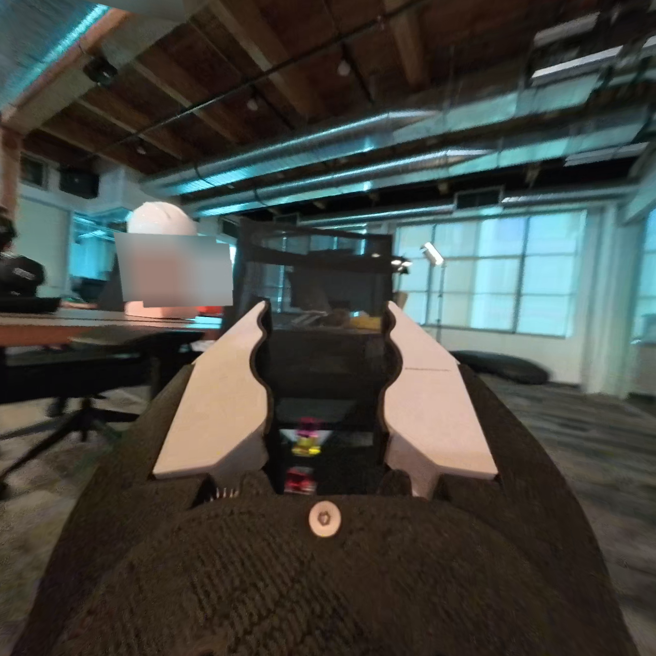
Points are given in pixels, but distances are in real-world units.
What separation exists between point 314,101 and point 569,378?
545.1cm

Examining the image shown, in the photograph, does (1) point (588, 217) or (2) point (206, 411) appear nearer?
(2) point (206, 411)

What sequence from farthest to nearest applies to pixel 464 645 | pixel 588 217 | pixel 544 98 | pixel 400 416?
pixel 588 217
pixel 544 98
pixel 400 416
pixel 464 645

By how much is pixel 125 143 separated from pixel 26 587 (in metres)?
5.869

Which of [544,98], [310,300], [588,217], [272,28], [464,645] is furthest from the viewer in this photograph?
[588,217]

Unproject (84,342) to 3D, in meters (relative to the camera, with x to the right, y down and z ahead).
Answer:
(-0.267, 0.016, 0.302)

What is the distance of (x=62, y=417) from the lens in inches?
49.08

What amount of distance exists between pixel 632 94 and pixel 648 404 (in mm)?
3515

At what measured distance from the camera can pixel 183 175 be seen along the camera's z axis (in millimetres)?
4545

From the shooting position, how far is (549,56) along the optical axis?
2230 mm

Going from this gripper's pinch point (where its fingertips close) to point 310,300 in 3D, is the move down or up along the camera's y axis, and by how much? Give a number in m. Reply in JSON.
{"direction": "up", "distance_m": 0.061}

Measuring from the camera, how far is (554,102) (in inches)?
96.57

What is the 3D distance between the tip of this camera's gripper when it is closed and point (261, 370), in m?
0.061

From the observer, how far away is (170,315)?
36.11 inches

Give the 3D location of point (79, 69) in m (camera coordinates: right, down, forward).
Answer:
(-2.350, -2.444, 2.599)

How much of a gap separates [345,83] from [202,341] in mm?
3824

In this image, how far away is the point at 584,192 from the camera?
149.39 inches

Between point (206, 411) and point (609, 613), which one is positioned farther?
point (206, 411)

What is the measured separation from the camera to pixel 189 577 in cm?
4.3

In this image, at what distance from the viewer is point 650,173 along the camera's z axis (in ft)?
10.842

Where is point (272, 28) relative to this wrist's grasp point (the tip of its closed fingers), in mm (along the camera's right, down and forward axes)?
(-529, -2836, 2469)

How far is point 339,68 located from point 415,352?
3.707 m

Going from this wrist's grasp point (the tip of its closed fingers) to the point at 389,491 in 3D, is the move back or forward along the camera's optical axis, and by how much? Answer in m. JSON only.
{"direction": "back", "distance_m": 0.096}

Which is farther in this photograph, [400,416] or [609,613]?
[400,416]

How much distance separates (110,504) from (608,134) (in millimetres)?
4307

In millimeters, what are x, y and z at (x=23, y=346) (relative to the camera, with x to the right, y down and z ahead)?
(-464, 28, 419)

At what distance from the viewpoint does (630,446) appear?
2030mm
